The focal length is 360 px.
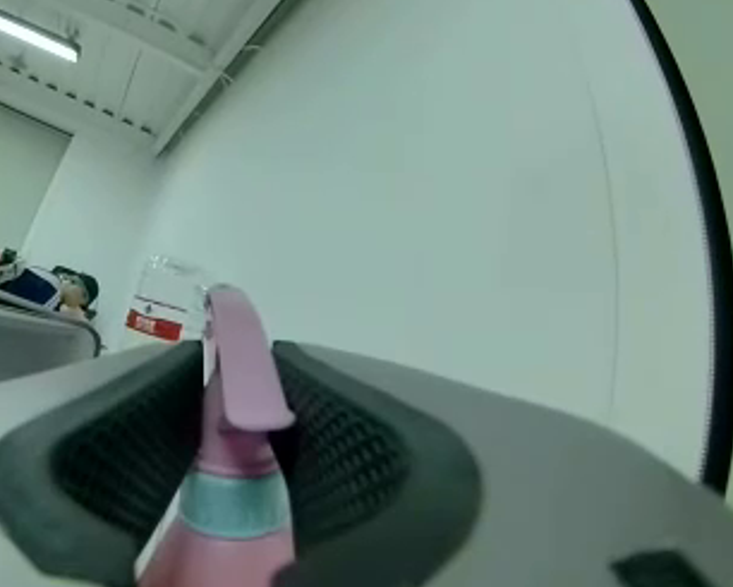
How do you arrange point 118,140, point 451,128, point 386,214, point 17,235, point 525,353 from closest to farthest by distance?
point 525,353
point 451,128
point 386,214
point 17,235
point 118,140

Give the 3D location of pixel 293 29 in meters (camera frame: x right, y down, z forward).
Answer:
(-0.277, -1.217, 1.374)

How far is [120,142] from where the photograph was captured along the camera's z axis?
3106 millimetres

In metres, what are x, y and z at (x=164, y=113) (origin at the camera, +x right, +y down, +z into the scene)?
(-1.949, -1.711, 2.850)

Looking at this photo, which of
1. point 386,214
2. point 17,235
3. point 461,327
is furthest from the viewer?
point 17,235

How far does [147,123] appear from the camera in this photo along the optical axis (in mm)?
3075

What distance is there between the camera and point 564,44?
46.2 cm

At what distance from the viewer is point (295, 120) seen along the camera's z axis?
1078 mm

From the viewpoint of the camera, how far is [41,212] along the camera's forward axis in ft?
8.606

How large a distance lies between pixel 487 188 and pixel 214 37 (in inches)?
87.94

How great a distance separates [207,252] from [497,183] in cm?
117.1

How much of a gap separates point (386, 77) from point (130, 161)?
12.063 feet

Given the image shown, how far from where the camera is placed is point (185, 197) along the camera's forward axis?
1961 millimetres

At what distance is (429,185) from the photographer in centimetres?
61.9

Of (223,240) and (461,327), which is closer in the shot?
(461,327)

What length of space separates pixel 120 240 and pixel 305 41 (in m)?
3.085

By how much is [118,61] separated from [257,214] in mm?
2435

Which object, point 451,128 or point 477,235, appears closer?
point 477,235

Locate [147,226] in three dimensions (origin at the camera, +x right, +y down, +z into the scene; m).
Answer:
(-1.874, -0.497, 2.723)

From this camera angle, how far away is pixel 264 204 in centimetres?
108.4

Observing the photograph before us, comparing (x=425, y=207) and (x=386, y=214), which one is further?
(x=386, y=214)

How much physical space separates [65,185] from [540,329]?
4.118 metres

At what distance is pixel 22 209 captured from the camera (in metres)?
2.567
